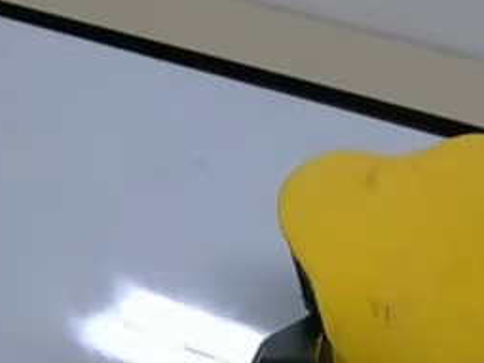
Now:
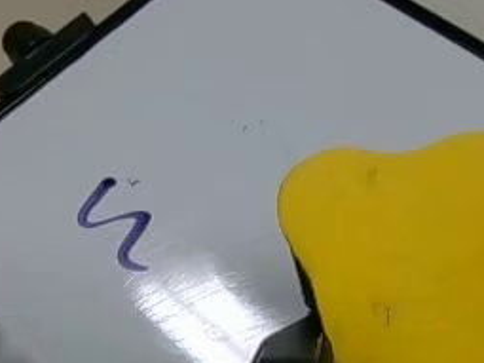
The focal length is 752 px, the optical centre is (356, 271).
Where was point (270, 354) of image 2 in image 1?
on the gripper
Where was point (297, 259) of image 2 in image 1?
on the gripper
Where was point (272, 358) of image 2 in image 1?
on the gripper
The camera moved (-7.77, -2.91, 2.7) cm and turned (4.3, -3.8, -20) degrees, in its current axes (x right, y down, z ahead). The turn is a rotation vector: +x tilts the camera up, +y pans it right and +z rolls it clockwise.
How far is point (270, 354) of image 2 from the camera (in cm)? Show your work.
Same point in image 1: it moves with the camera, so can't triangulate
Estimated depth ≈ 8.9 cm
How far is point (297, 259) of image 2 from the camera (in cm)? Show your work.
Same point in image 1: it moves with the camera, so can't triangulate
Estimated depth ≈ 10.2 cm
